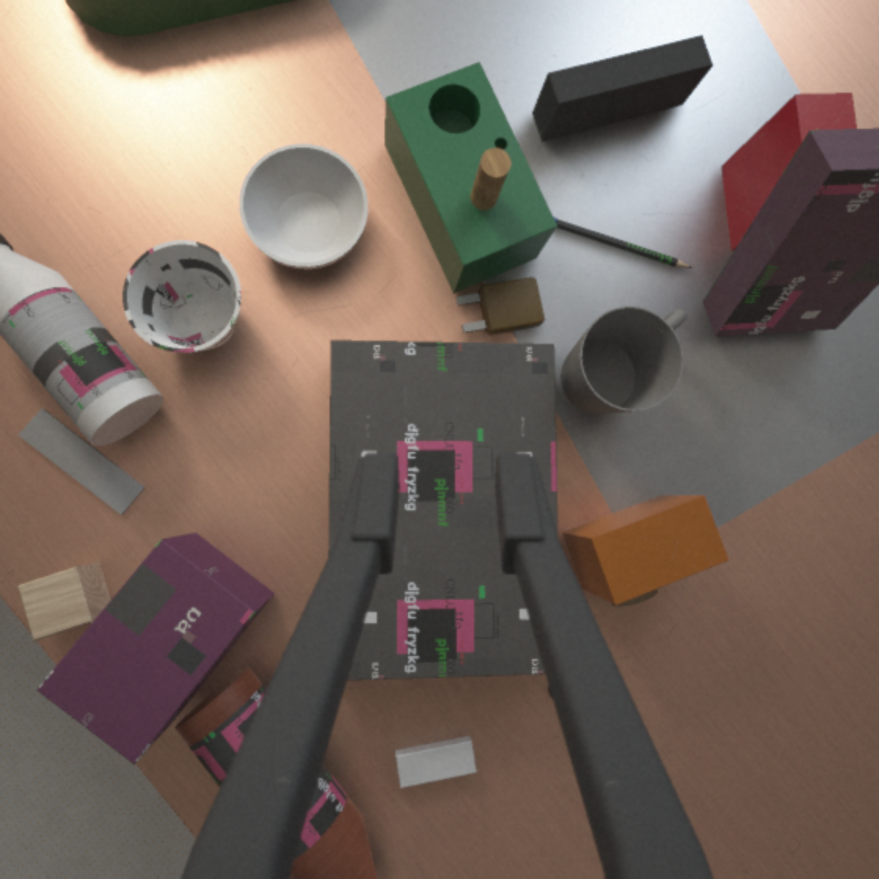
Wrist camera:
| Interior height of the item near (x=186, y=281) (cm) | 5.2 |
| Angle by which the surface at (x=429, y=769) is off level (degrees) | 0 |
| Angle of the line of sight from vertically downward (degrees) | 7 |
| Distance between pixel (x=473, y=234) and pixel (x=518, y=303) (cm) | 7.3 |
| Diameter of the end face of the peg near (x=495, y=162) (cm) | 1.9 |
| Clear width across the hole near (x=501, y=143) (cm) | 1.0 |
